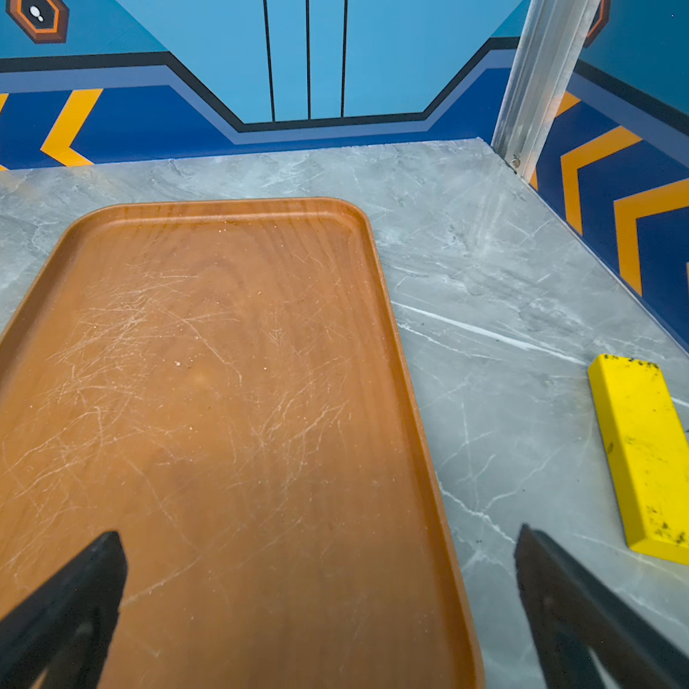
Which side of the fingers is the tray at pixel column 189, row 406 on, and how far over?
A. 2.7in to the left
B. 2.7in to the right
A. 2.7in to the left
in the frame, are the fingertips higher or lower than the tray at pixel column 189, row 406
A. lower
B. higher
A. lower
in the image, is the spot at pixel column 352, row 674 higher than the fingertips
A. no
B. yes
A. no
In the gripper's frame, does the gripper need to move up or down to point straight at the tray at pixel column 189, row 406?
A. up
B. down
B. down
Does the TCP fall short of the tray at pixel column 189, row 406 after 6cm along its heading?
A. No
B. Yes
B. Yes
